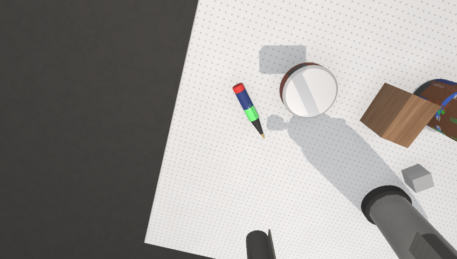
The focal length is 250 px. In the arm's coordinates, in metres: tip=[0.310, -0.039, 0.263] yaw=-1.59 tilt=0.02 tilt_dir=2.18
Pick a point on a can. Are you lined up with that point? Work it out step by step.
Can: pixel (308, 90)
Where the gripper would land: (263, 83)
Gap right in the picture ≈ 0.064 m
Gap up in the picture ≈ -0.002 m
Picture right, in the arm's axes = (cos(yaw), sin(yaw)) = (cos(-1.59), sin(-1.59)) = (-0.019, -1.000)
Picture up, in the arm's axes = (-sin(yaw), cos(yaw)) = (1.000, -0.019)
Move = gap right × picture right + gap up × picture up = 0.064 × (-0.019, -1.000) + (-0.002) × (1.000, -0.019) = (-0.003, -0.064) m
New position = tip + move = (0.310, -0.039) + (-0.003, -0.064) = (0.307, -0.103) m
Distance to move = √((-0.003)² + (-0.064)²) = 0.064 m
Lined up (within 0.02 m)? 0.064 ≥ 0.02, so no
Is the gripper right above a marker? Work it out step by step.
Marker: pixel (248, 106)
Where the gripper would land: (263, 83)
Gap right in the picture ≈ -0.025 m
Gap up in the picture ≈ -0.035 m
Picture right, in the arm's axes = (cos(yaw), sin(yaw)) = (cos(-1.59), sin(-1.59)) = (-0.019, -1.000)
Picture up, in the arm's axes = (-sin(yaw), cos(yaw)) = (1.000, -0.019)
Move = gap right × picture right + gap up × picture up = -0.025 × (-0.019, -1.000) + (-0.035) × (1.000, -0.019) = (-0.035, 0.026) m
New position = tip + move = (0.310, -0.039) + (-0.035, 0.026) = (0.275, -0.013) m
Distance to move = √((-0.035)² + 0.026²) = 0.044 m
Lined up (within 0.02 m)? 0.044 ≥ 0.02, so no
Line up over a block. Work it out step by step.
Block: pixel (398, 115)
Where the gripper would land: (263, 83)
Gap right in the picture ≈ 0.189 m
Gap up in the picture ≈ -0.026 m
Picture right, in the arm's axes = (cos(yaw), sin(yaw)) = (cos(-1.59), sin(-1.59)) = (-0.019, -1.000)
Picture up, in the arm's axes = (-sin(yaw), cos(yaw)) = (1.000, -0.019)
Move = gap right × picture right + gap up × picture up = 0.189 × (-0.019, -1.000) + (-0.026) × (1.000, -0.019) = (-0.030, -0.189) m
New position = tip + move = (0.310, -0.039) + (-0.030, -0.189) = (0.280, -0.228) m
Distance to move = √((-0.030)² + (-0.189)²) = 0.191 m
Lined up to begin with (within 0.02 m)? 0.191 ≥ 0.02, so no
